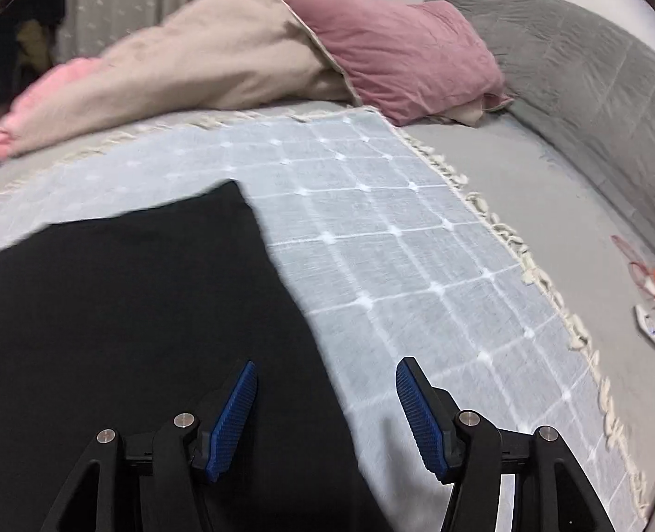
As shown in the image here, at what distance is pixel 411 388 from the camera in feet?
0.307

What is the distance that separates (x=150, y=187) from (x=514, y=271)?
43.2cm

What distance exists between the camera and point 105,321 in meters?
0.140

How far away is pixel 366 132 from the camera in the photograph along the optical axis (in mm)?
446

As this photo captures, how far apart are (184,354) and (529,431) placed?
0.253 meters

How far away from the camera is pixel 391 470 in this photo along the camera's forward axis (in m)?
0.140

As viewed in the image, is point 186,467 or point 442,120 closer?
point 186,467

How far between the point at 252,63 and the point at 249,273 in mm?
503

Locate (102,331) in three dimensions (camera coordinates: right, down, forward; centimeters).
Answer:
(-14.1, 3.7, 13.5)

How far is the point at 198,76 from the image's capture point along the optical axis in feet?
1.408

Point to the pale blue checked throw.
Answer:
[396, 242]

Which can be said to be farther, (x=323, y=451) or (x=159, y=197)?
(x=159, y=197)

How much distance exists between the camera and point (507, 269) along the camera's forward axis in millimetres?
273

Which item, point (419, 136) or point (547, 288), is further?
point (419, 136)

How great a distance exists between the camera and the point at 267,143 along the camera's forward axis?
386mm

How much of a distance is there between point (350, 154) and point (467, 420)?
37.5cm

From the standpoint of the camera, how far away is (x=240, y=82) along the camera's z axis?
1.514 ft

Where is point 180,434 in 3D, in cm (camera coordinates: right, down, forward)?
(-4.1, 4.5, 6.1)
